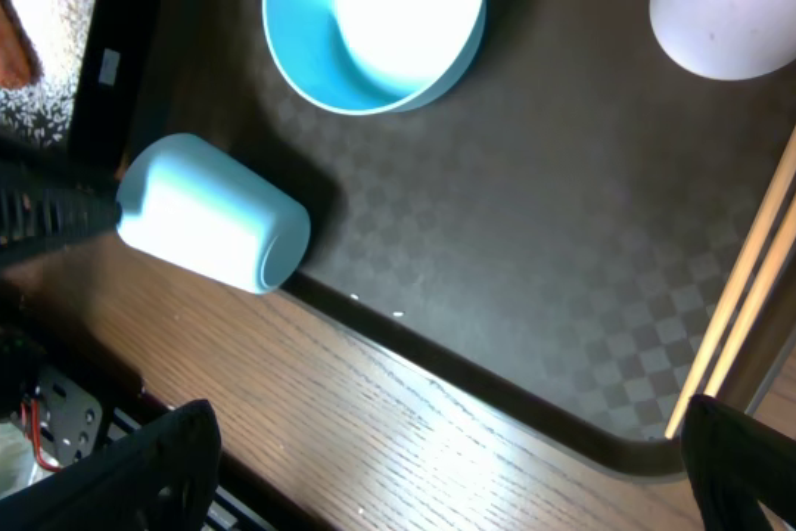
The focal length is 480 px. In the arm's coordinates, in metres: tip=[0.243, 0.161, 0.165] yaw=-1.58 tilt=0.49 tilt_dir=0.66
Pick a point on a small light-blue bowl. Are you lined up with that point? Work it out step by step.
Small light-blue bowl: at (373, 56)
Going straight down, the gripper lands at: (541, 313)
Error right in the picture: about -0.097 m
Error up in the picture: about 0.145 m
Picture right, in the arm's axes = (cos(yaw), sin(yaw)) = (cos(-1.58), sin(-1.58)) = (-0.009, -1.000)
Picture up, in the arm's axes = (-sin(yaw), cos(yaw)) = (1.000, -0.009)
Move = error right * picture right + error up * picture up = -0.097 * (-0.009, -1.000) + 0.145 * (1.000, -0.009) = (0.146, 0.096) m
Target = tip + move = (0.243, 0.161) + (0.146, 0.096) = (0.389, 0.257) m
Distance to move = sqrt(0.146^2 + 0.096^2) = 0.175 m
Lined up (within 0.02 m)? 0.175 >= 0.02, so no
